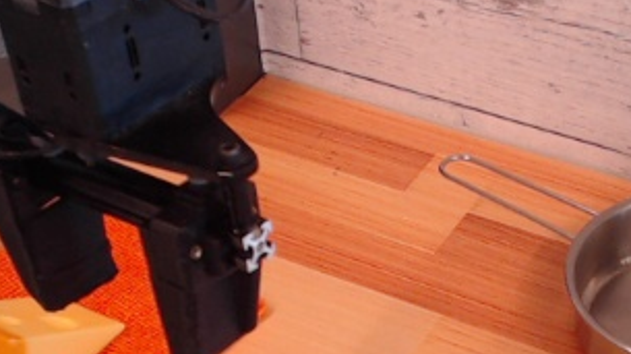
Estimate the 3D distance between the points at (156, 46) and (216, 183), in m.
0.037
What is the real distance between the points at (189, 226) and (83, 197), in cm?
4.8
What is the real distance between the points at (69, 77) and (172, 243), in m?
0.045
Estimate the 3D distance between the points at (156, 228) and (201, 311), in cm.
2.5
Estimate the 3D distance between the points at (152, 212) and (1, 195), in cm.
5.0
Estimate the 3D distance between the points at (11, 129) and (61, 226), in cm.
3.2
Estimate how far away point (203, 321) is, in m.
0.314
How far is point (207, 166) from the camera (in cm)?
28.7
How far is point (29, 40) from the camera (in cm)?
29.3
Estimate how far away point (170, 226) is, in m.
0.296
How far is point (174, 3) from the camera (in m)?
0.305
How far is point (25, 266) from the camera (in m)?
0.348
